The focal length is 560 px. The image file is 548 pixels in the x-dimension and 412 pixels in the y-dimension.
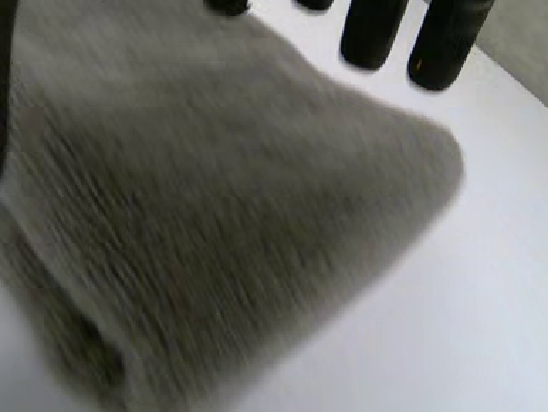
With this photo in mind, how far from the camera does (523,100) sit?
1.967 ft

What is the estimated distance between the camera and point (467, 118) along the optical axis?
0.516 m

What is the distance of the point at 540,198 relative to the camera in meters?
0.475

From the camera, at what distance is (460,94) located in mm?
541

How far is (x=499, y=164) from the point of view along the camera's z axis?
0.483 metres

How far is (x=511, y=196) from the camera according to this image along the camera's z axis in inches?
17.95

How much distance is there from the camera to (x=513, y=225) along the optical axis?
0.429m
